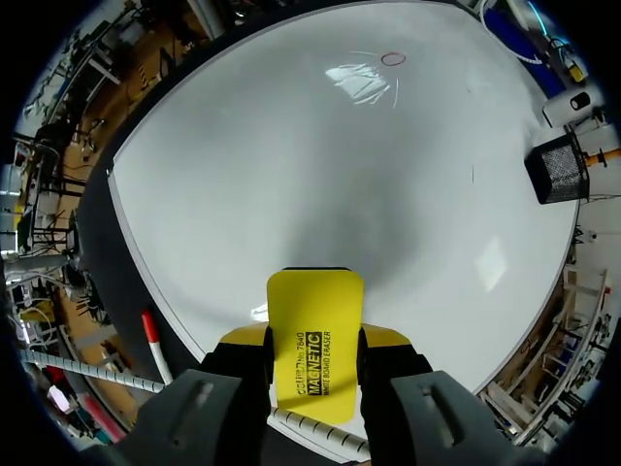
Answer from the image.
Input: does the eraser located at (312, 335) exceed 40 mm in distance from the camera
(a) No
(b) Yes
Output: b
Input: does the spot at pixel (294, 307) exceed 40 mm in distance from the camera
(a) Yes
(b) No
Output: a
Input: does the spot at pixel (178, 301) exceed 70 mm in distance from the camera
(a) Yes
(b) No
Output: a
Input: does the spot at pixel (308, 162) exceed 300 mm in distance from the camera
(a) No
(b) Yes
Output: a
